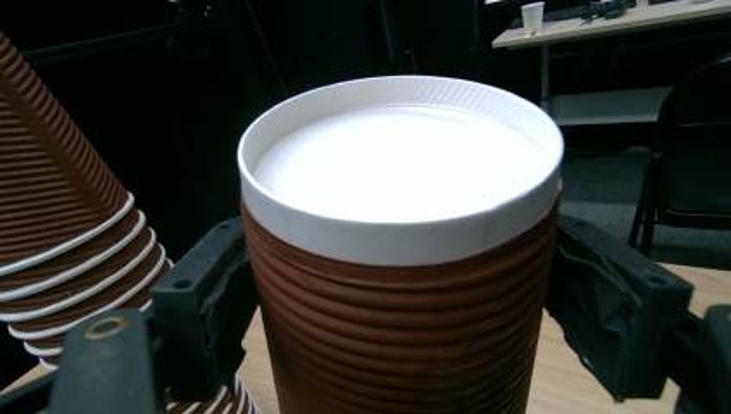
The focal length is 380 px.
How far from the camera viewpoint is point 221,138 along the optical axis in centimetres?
156.9

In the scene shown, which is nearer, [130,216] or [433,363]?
[433,363]

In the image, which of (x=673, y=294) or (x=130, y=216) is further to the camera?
(x=130, y=216)

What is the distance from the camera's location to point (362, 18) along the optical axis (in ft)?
4.872

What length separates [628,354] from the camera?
0.224 feet

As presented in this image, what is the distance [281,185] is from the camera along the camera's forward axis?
0.074 metres

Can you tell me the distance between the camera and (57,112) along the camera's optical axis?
0.654ft

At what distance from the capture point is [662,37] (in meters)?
1.466

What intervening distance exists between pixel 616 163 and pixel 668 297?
2.164 metres

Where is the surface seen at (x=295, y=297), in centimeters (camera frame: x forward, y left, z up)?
(6.5, 1.2, -1.6)

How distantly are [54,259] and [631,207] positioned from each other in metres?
1.837

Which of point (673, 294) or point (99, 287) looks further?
point (99, 287)

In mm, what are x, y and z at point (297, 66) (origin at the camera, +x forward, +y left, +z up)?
(1663, 299, 623)

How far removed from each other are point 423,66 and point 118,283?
205.9 cm

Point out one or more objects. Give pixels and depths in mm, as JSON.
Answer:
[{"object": "white cup", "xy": [531, 18], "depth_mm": 1325}]

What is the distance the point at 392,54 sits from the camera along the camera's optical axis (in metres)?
2.037

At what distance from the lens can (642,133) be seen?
6.062 feet

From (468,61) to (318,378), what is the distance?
5.848ft
